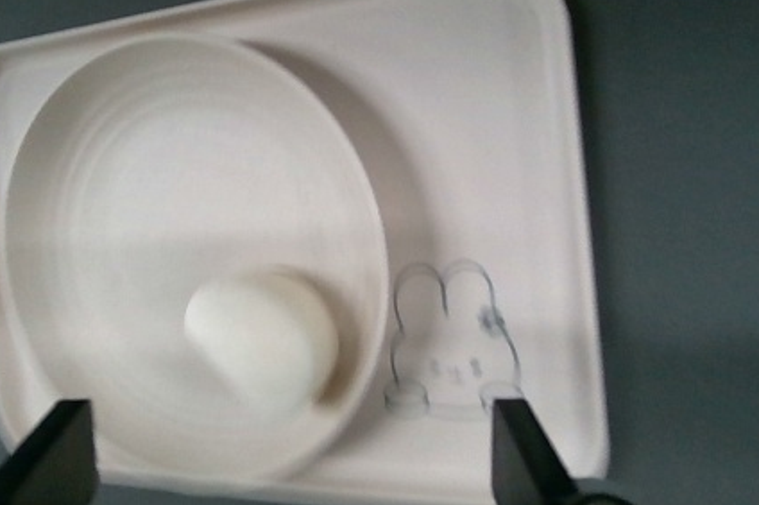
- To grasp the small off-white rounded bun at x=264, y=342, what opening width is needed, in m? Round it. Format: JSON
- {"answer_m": 0.05}
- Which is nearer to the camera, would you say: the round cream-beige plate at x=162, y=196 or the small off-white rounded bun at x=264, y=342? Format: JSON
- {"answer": "small off-white rounded bun"}
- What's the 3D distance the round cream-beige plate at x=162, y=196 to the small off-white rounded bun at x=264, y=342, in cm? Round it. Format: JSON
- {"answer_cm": 9}
